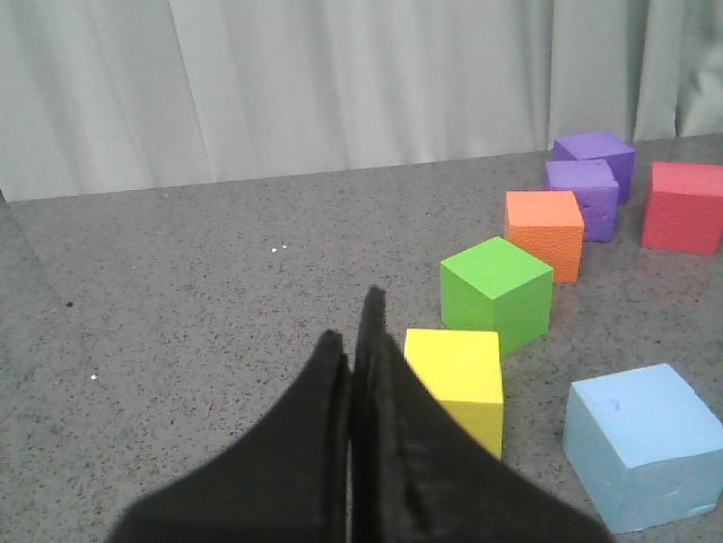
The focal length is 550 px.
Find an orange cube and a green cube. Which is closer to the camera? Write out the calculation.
Orange cube: pixel (543, 220), depth ≈ 47.1 cm
Green cube: pixel (495, 285), depth ≈ 40.1 cm
Comparison: 40.1 < 47.1
Closer to the camera: green cube
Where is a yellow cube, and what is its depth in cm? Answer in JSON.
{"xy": [455, 362], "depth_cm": 34.3}
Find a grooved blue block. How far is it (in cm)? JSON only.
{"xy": [644, 440], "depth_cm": 28.7}
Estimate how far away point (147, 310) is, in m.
0.527
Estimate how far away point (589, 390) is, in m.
0.318
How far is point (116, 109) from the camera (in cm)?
70.3
